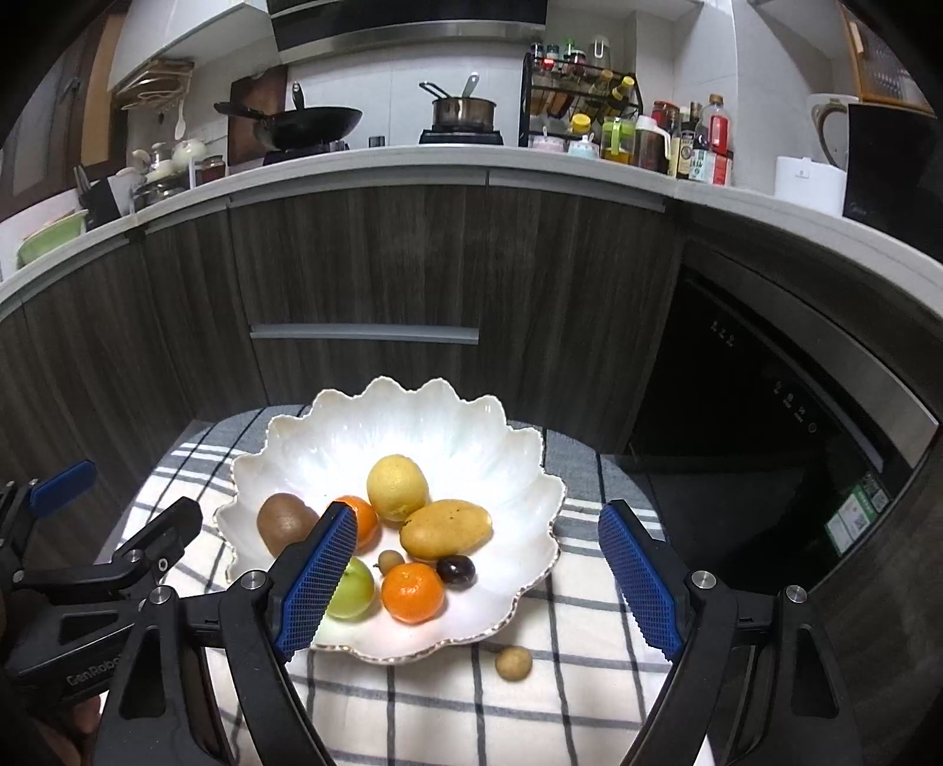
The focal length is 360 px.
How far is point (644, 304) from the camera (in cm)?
71.0
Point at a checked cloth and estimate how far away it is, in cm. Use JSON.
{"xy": [531, 707], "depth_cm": 18.8}
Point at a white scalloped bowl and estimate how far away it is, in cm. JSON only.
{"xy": [413, 425], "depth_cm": 38.0}
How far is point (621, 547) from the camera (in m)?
0.097
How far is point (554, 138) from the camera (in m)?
0.734
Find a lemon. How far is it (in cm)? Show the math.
Location: (396, 486)
Edge pixels: (372, 506), (419, 468)
Span in the image = √((419 − 372)² + (506 − 468)²) = 60 px
Physical span ≈ 5.1 cm
Depth = focal length × physical span ÷ span in the image = 360 × 5.1 ÷ 60 = 30.6 cm
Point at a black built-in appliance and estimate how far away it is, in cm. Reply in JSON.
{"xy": [767, 442], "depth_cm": 36.9}
